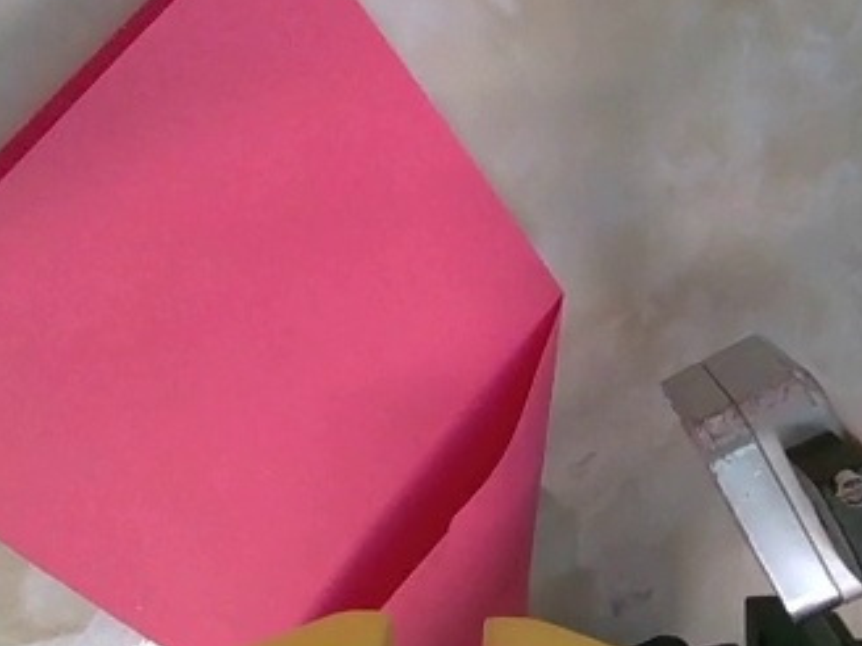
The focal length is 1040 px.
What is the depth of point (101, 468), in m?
0.159
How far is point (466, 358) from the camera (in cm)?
20.5
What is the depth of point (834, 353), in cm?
30.2
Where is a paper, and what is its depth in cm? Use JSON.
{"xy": [219, 350], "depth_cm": 16.9}
